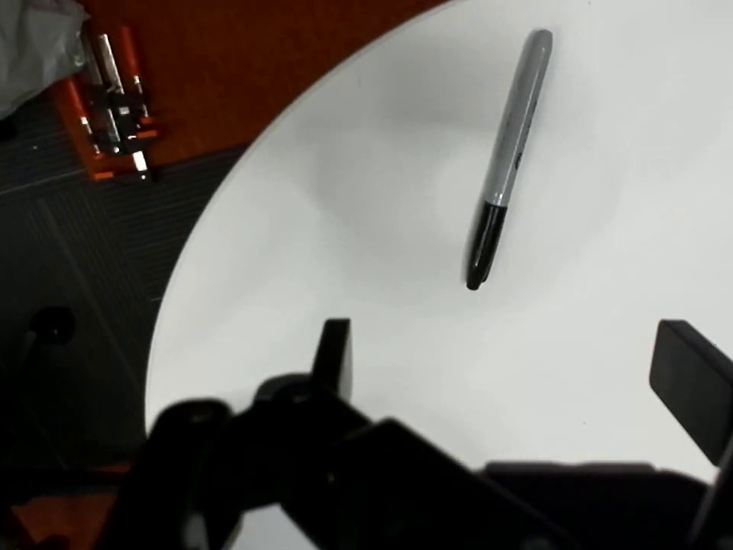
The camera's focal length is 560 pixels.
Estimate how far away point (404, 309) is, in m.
0.327
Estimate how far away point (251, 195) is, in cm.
29.6
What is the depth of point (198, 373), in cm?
33.9
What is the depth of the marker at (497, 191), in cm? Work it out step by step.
Actual size ~ 13.4 cm
Edge pixels: (470, 288), (542, 30)
Size in the image = sqrt((542 - 470)**2 + (288 - 30)**2) = 268 px
Depth = focal length * actual size / size in the image = 560 * 13.4 / 268 = 28.0 cm
